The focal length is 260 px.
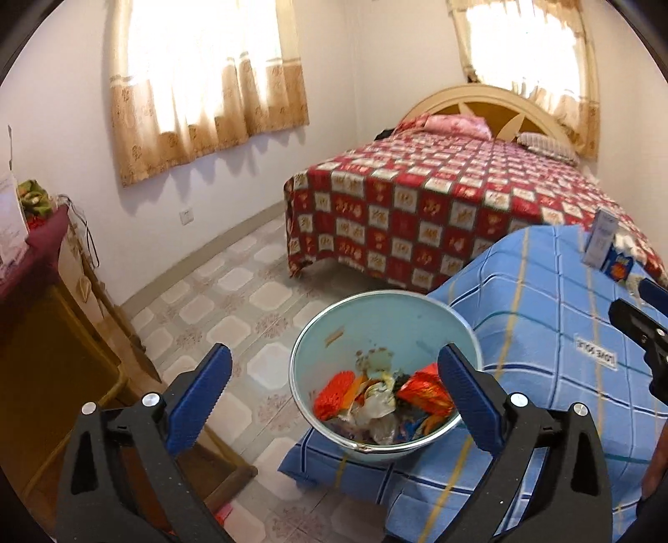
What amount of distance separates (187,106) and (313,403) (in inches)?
61.50

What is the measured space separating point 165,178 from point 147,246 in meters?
0.410

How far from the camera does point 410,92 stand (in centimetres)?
211.6

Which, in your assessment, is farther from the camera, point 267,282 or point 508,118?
point 508,118

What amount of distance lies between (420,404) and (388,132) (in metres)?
2.627

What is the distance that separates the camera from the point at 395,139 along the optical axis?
153.3cm

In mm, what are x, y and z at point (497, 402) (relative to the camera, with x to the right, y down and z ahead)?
(53, 41, 63)

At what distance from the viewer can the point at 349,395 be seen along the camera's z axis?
33.0 cm

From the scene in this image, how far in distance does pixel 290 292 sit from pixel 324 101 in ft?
6.280

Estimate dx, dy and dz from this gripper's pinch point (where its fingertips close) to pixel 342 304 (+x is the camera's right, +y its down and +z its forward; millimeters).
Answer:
(12, 5, 213)

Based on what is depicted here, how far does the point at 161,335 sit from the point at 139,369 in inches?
30.98

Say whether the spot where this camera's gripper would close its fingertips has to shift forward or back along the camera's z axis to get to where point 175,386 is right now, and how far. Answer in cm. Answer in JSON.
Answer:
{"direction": "back", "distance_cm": 5.9}

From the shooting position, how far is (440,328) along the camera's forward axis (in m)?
0.330

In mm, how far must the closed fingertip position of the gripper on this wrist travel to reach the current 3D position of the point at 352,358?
304

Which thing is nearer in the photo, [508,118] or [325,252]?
[325,252]

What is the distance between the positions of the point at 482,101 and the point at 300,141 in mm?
1799

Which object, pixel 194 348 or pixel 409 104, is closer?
pixel 194 348

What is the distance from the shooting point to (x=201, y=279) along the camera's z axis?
1.453 meters

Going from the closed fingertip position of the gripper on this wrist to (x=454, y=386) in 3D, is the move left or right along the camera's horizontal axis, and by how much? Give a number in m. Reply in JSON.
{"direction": "right", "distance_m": 0.048}

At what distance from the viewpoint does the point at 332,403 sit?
30.7 centimetres

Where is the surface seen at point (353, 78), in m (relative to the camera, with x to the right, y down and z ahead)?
(0.220, -2.198, 2.278)

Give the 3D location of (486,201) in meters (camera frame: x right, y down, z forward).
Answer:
(0.448, -0.215, 0.644)

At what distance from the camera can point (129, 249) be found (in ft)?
3.661

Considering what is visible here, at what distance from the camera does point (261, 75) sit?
1.379m

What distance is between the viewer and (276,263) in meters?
1.514

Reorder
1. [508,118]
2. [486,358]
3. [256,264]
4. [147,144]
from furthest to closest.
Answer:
1. [508,118]
2. [256,264]
3. [147,144]
4. [486,358]

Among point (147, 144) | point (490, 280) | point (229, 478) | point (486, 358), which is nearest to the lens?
point (486, 358)
